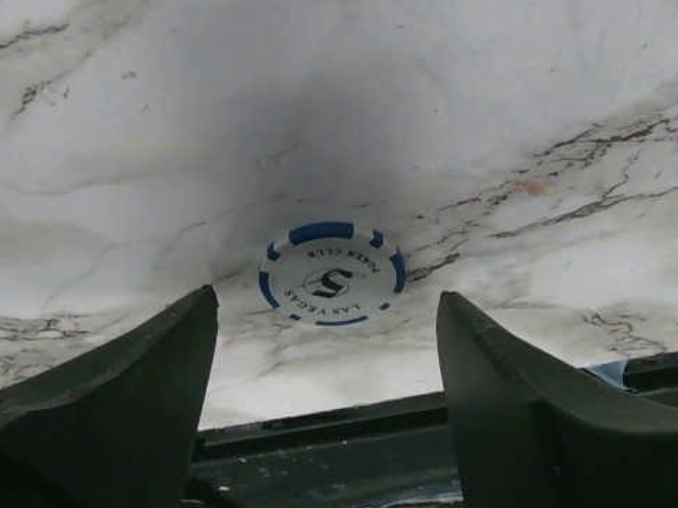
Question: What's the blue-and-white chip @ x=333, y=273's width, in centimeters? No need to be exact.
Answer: ~4 cm

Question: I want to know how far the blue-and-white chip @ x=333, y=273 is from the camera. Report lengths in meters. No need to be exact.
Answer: ~0.15 m

